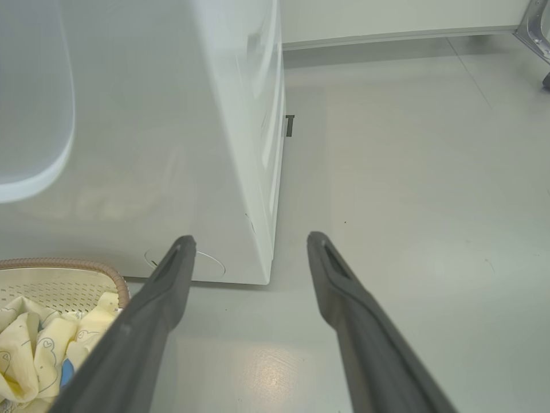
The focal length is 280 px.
Prompt: What's the camera depth reading for the washer @ (161,143)? Give it in centimetres. A rough figure will do. Leave out the unit.
Response: 19

Prompt: For this image, determine the depth of the spot at pixel (525,276). Give it in centimetres. A rough figure will do. Leave out the unit.
Response: 40

Prompt: Kindly provide the distance between the spot at pixel (525,276) and the washer @ (161,143). Give it in centimetres. A rough figure will do. Leave out the unit.
Response: 49

Prompt: So which is further, the spot at pixel (533,131) or the spot at pixel (100,32)?
Response: spot at pixel (533,131)

Prompt: Check whether the distance from the camera to the spot at pixel (546,132) is below 80 cm.
Response: Yes.

